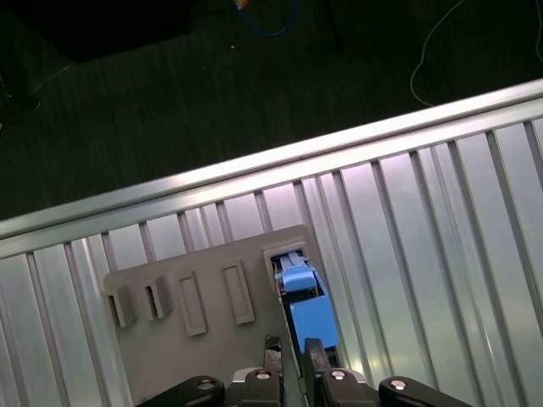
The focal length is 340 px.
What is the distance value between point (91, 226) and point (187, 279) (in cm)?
11.4

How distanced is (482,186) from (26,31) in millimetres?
1454

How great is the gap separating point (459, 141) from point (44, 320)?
1.477ft

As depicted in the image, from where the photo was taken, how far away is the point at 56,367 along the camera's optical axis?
0.33 metres

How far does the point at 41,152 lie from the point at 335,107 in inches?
40.07

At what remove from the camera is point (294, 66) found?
114.1cm

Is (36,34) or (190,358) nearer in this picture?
(190,358)

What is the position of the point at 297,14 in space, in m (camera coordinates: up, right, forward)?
(0.667, 0.088, 1.150)

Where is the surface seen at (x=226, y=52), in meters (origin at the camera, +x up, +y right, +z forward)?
(0.534, -0.154, 1.144)

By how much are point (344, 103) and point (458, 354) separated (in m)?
0.95

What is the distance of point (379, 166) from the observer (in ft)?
1.10

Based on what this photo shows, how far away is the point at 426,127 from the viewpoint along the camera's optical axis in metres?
0.33

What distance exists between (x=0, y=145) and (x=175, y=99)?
62.8 cm

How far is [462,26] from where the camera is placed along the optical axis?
1150 millimetres

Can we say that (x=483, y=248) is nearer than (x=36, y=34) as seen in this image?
Yes

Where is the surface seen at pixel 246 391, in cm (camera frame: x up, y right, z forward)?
(-5.4, -0.7, 9.8)

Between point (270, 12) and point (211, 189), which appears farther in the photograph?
point (270, 12)

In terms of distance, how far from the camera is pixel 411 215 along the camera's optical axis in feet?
1.08

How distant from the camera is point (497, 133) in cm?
33.1

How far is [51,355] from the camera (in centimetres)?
33.0

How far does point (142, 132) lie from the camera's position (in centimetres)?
113.0
